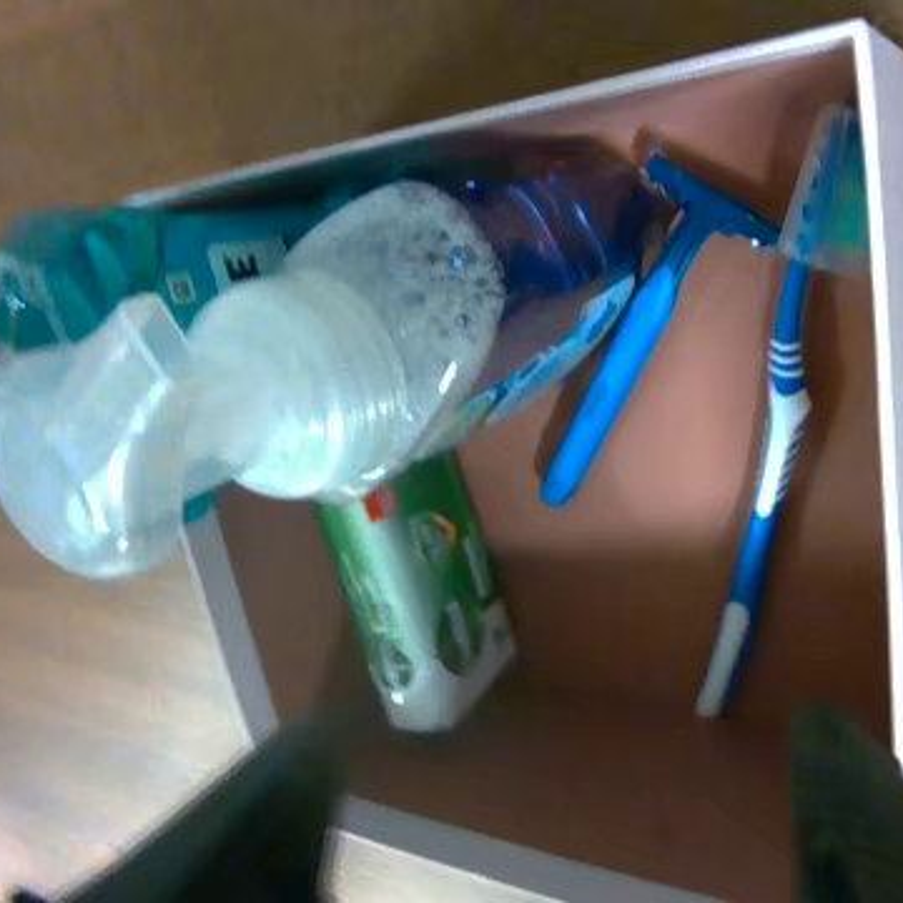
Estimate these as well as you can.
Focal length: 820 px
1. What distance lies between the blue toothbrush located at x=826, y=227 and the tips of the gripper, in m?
Approximately 0.163 metres.
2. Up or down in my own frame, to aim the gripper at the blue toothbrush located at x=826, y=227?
Up.
